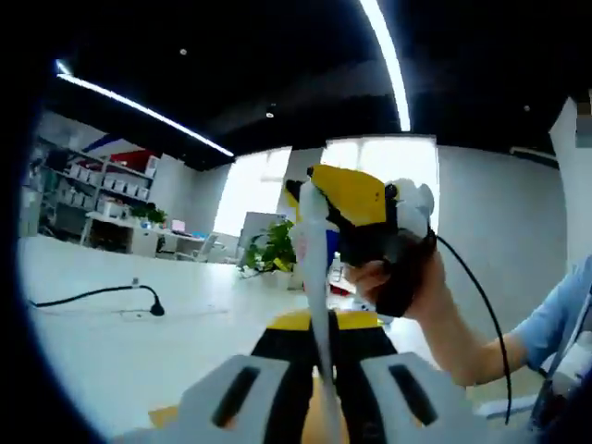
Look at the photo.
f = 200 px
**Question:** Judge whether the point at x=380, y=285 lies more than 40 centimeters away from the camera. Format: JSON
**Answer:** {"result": false}

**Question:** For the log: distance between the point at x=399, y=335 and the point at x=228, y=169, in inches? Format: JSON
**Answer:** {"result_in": 177.7}

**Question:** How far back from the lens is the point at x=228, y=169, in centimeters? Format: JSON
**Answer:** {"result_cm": 400.8}

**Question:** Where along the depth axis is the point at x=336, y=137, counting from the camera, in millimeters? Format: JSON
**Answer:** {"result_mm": 2880}

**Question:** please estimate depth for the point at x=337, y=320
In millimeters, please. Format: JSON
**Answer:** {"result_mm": 94}

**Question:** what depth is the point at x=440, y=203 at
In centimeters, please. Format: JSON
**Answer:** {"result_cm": 202.7}

